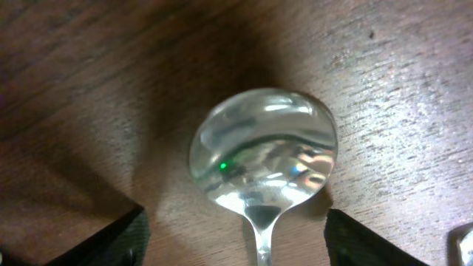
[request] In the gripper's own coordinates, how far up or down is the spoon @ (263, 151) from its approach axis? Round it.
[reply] 4 centimetres up
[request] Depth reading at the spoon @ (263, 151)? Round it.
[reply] 7 centimetres
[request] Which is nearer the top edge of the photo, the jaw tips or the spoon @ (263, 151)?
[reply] the spoon @ (263, 151)
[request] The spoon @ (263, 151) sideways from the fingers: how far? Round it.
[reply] 1 centimetre to the right
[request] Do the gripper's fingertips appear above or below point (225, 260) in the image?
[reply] above
